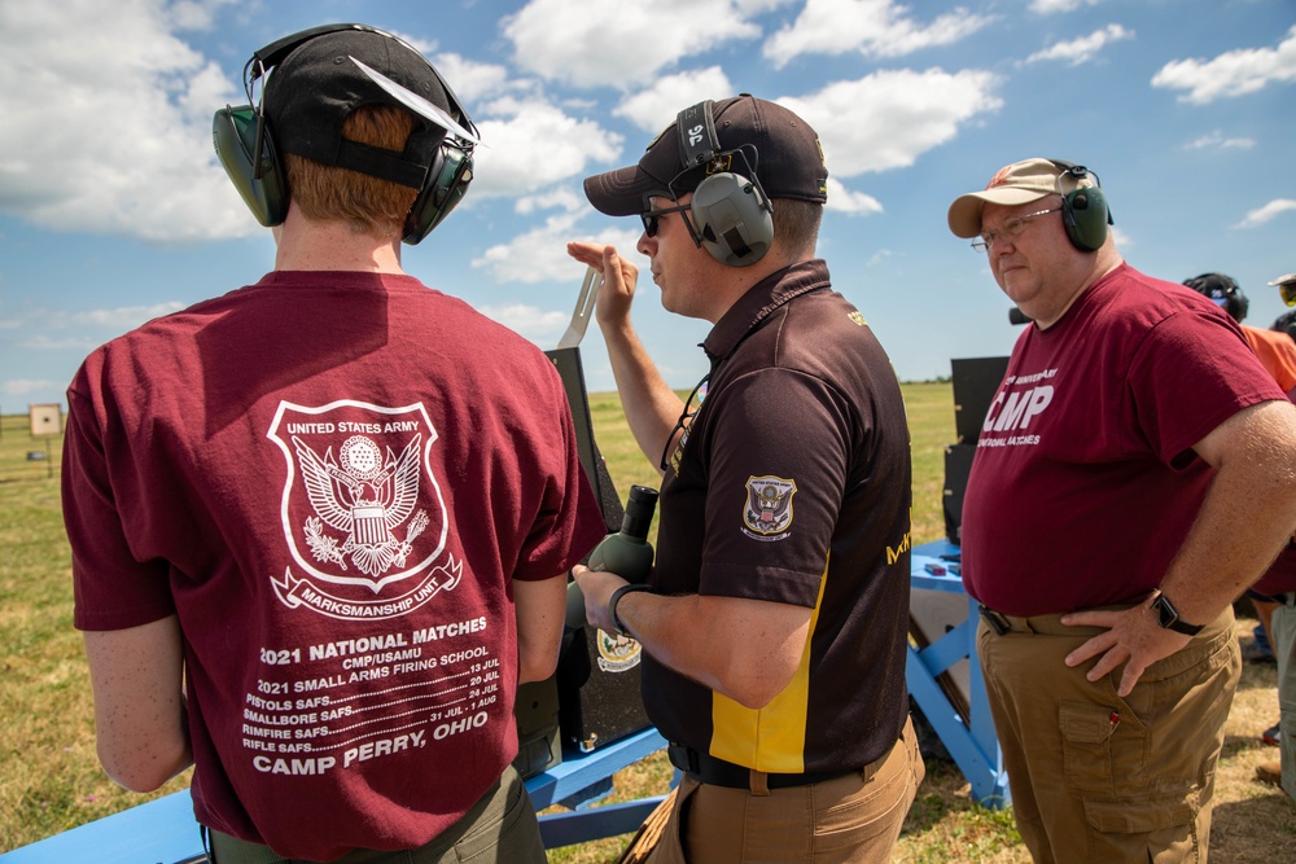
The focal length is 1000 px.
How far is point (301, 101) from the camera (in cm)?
83.0
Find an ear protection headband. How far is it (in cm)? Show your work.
Location: (268, 170)
Opposite edges: (211, 123), (471, 178)
Span in the image = sqrt((471 - 211)**2 + (178 - 123)**2) = 266 px
Actual span ~ 23.3 cm
Distance from the camera = focal length * actual span / span in the image = 1000 * 23.3 / 266 = 87.6 cm
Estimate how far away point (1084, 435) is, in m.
1.368
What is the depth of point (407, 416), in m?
0.824
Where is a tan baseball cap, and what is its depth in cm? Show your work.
Location: (1016, 191)
Opposite edges: (949, 216), (1085, 169)
Span in the image = sqrt((1085 - 949)**2 + (216 - 169)**2) = 144 px
Actual span ~ 22.9 cm
Distance from the camera = focal length * actual span / span in the image = 1000 * 22.9 / 144 = 159.0 cm
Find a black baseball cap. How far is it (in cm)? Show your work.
Location: (735, 130)
Opposite edges: (585, 187), (818, 140)
Span in the image = sqrt((818 - 585)**2 + (187 - 140)**2) = 238 px
Actual span ~ 26.1 cm
Distance from the camera = focal length * actual span / span in the image = 1000 * 26.1 / 238 = 109.7 cm
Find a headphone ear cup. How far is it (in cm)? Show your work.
Location: (245, 163)
Opposite edges: (224, 106), (277, 224)
Span in the image = sqrt((277 - 224)**2 + (224 - 106)**2) = 129 px
Actual span ~ 11.3 cm
Distance from the camera = focal length * actual span / span in the image = 1000 * 11.3 / 129 = 87.6 cm
